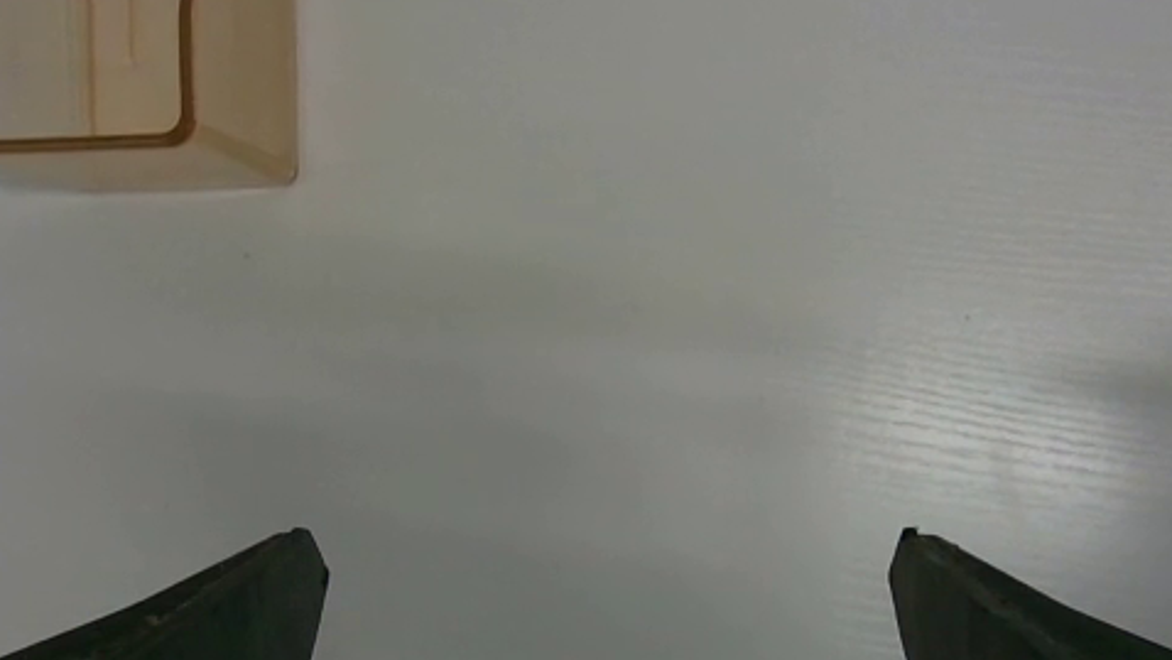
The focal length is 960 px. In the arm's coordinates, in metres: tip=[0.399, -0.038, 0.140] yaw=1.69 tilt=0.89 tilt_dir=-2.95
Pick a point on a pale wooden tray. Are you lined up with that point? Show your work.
Pale wooden tray: at (84, 6)
Spot straight below the gripper: (657, 507)
Gap right in the picture ≈ -0.171 m
Gap up in the picture ≈ 0.151 m
Picture right, in the arm's axes = (cos(yaw), sin(yaw)) = (cos(1.69), sin(1.69)) = (-0.119, 0.993)
Picture up, in the arm's axes = (-sin(yaw), cos(yaw)) = (-0.993, -0.119)
Move = gap right × picture right + gap up × picture up = -0.171 × (-0.119, 0.993) + 0.151 × (-0.993, -0.119) = (-0.130, -0.188) m
New position = tip + move = (0.399, -0.038) + (-0.130, -0.188) = (0.269, -0.226) m
Distance to move = √((-0.130)² + (-0.188)²) = 0.229 m
Lined up (within 0.02 m)? 0.229 ≥ 0.02, so no
